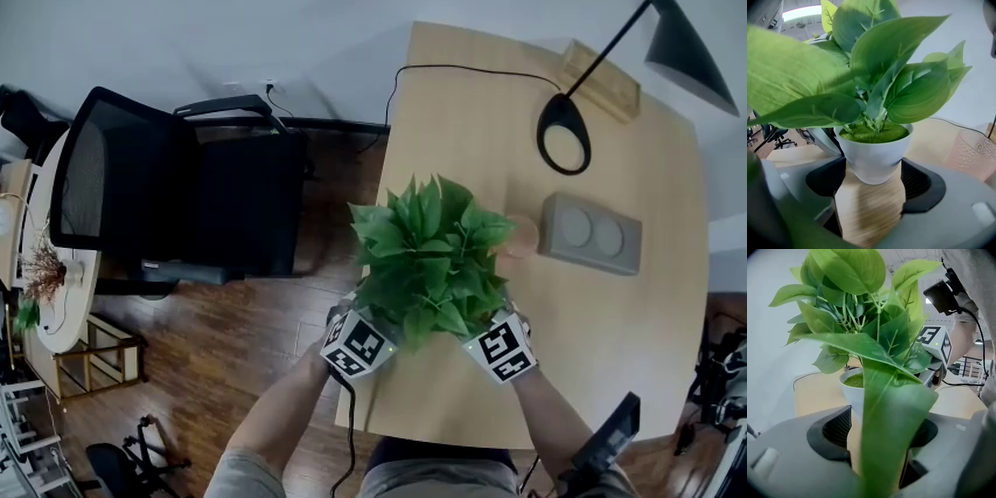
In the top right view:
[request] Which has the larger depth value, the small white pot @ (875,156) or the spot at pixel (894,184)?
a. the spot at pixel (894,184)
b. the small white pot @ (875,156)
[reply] a
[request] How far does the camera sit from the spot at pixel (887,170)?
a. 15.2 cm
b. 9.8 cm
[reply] b
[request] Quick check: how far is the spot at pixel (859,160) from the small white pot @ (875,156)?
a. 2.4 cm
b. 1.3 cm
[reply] a
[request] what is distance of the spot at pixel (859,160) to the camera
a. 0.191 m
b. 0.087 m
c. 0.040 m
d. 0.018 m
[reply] b
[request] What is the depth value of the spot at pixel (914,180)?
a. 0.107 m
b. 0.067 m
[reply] b
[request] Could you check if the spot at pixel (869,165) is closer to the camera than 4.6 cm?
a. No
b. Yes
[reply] a
